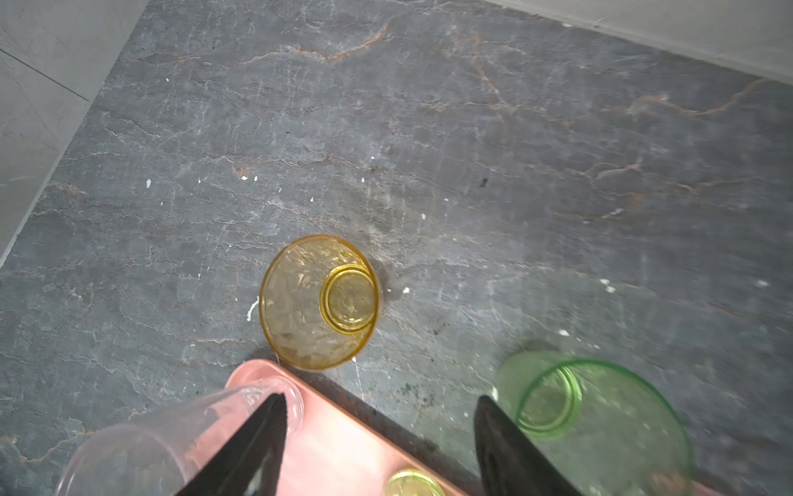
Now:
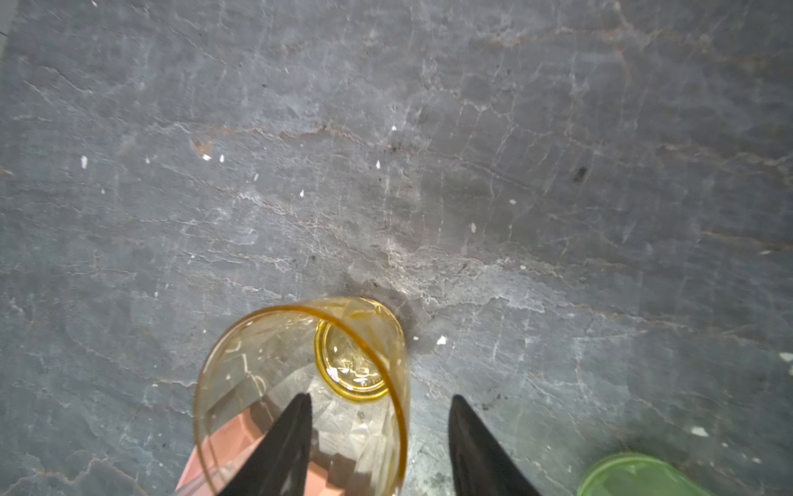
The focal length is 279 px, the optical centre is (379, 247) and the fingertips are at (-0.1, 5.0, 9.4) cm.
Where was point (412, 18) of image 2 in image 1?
[383, 94]
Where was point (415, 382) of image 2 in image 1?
[389, 320]
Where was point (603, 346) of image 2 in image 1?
[505, 284]
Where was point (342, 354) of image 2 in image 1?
[339, 304]
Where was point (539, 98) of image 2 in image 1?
[458, 140]
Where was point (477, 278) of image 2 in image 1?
[427, 248]
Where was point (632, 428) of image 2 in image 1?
[526, 335]
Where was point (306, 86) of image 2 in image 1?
[316, 133]
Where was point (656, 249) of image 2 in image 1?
[529, 224]
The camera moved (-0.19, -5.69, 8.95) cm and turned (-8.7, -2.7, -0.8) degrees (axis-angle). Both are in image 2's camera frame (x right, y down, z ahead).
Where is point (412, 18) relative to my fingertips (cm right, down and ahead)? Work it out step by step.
Same point in image 1: (383, 94)
Lens distortion: small, but non-square pixels can throw off triangulation
Depth ≈ 18.1 cm
Right of the camera ≈ 2.2 cm
Down from the camera ≈ -14.0 cm
Offset = (right, down, depth) − fingertips = (2.2, -14.0, 18.1) − (-0.1, 5.0, 9.4) = (2.3, -19.0, 8.7) cm
Between the fingers? no
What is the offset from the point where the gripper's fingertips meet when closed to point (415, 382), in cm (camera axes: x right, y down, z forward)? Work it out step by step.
Same point in image 1: (389, 320)
Lens distortion: small
Corrected for the turn = (389, 320) rotated by (8.7, 2.7, 0.8) degrees = (401, 276)
Shift in y = 276 − 382 = -106 px
Pixels from centre = 276 − 247 = 29 px
Depth = (focal length × move down − pixels from centre × move ahead) / shift = (279 × (-5.69) − 29 × 8.95) / (-106) = (-1587.51 − 259.55) / (-106) = -1847.06 / (-106) = 17.4 cm
Right of the camera ≈ 2.3 cm
Down from the camera ≈ 7.9 cm
Offset = (right, down, depth) − fingertips = (2.3, 7.9, 17.4) − (-0.1, 5.0, 9.4) = (2.4, 2.9, 8.0) cm
Between the fingers? no
